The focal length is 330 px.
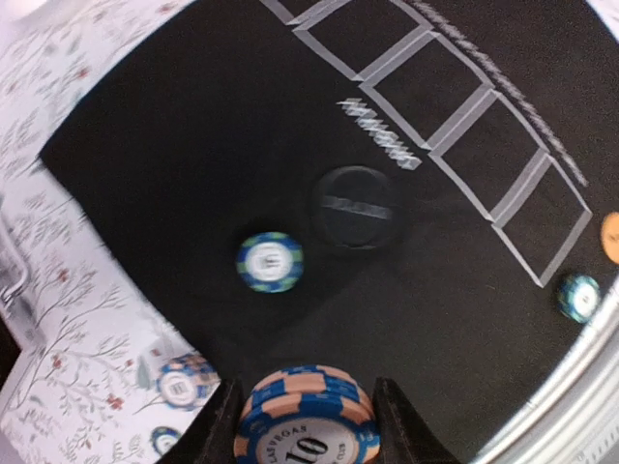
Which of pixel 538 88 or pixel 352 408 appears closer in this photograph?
pixel 352 408

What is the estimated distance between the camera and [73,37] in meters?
0.260

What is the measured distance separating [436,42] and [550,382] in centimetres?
32.9

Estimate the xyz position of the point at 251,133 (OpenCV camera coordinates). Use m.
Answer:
(-0.042, -0.072, 0.243)

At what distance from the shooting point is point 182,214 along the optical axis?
0.791 ft

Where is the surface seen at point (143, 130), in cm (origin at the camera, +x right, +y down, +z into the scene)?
(-13.3, -7.9, 23.9)

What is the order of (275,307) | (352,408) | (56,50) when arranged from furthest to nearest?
(56,50)
(275,307)
(352,408)

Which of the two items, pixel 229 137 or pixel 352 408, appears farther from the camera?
pixel 229 137

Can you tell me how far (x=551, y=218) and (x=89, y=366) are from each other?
0.438 meters

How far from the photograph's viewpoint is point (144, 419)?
237mm

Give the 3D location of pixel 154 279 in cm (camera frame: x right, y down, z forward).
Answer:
(-12.0, 4.1, 23.9)

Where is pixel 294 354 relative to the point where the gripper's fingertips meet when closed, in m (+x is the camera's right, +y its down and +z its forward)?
(-0.010, 0.043, 0.141)

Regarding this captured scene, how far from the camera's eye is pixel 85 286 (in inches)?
9.65

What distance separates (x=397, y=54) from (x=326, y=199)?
0.140 metres

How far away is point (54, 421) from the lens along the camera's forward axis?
0.239 meters

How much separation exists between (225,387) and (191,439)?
0.93 inches

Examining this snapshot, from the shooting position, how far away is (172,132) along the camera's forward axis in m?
0.241

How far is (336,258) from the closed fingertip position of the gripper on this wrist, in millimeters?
149

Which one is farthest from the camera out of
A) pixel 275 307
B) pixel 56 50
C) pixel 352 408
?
pixel 56 50

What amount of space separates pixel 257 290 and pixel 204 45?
205mm

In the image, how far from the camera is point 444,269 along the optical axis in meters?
0.236

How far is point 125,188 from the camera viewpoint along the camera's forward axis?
240 millimetres

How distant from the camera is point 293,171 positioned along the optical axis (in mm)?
242

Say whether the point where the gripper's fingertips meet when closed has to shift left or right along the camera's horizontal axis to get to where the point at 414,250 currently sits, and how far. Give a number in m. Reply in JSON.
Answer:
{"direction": "right", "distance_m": 0.080}

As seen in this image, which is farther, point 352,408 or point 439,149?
point 439,149

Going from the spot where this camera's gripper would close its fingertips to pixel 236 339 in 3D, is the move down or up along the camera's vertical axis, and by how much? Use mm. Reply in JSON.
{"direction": "down", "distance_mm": 33}

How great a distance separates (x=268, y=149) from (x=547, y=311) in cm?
27.5
